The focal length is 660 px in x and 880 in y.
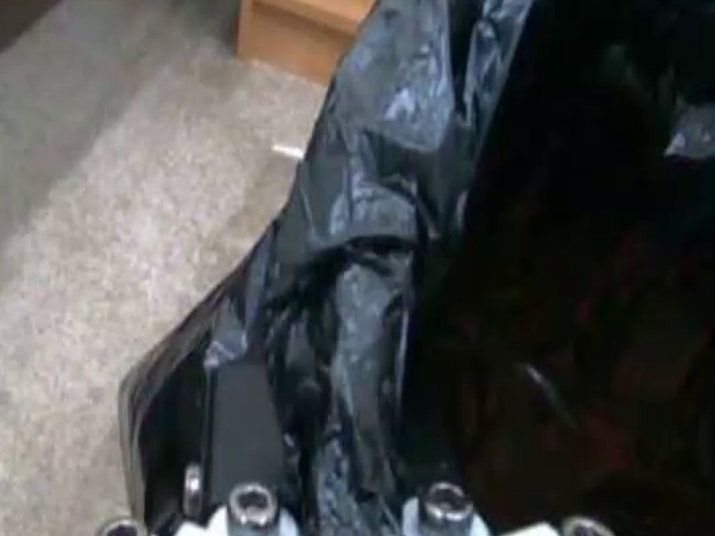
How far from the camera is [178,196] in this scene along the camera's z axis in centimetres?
58.7

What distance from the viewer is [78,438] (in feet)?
1.361

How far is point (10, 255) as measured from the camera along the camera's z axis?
1.630ft

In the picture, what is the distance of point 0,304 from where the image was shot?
18.29 inches

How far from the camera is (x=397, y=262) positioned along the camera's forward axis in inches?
5.01

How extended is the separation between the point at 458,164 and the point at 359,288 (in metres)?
0.031

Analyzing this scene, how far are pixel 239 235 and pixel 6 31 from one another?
360 millimetres

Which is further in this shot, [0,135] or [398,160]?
[0,135]

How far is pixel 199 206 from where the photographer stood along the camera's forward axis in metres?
0.586

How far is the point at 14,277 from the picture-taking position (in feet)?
1.589

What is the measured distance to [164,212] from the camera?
1.872ft

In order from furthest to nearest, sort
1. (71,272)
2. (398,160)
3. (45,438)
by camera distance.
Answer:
(71,272), (45,438), (398,160)

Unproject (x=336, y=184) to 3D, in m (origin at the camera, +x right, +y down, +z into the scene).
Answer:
(-0.005, -0.012, 0.133)

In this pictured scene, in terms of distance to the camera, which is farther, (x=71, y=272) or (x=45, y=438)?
(x=71, y=272)

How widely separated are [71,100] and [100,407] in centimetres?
31.0

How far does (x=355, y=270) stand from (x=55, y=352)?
0.397 meters

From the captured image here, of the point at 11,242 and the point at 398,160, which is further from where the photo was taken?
the point at 11,242

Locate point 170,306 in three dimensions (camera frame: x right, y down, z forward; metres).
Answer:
(-0.149, 0.023, 0.505)

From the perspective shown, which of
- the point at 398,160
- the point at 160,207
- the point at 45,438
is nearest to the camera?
the point at 398,160

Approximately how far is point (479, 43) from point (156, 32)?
68.4 centimetres

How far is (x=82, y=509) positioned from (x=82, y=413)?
0.060 metres

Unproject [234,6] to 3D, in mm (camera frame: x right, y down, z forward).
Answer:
(-156, -246, 832)

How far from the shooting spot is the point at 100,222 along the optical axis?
0.545 m
